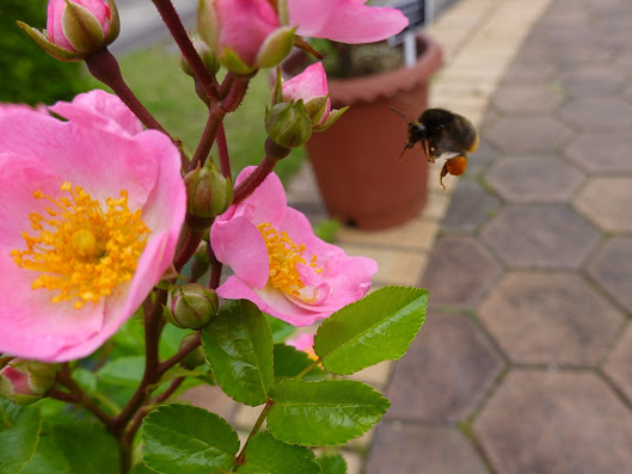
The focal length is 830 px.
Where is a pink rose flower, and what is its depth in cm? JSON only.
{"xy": [284, 259], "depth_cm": 26.6}
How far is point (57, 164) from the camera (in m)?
0.244
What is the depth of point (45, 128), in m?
0.239
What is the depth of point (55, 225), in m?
0.249
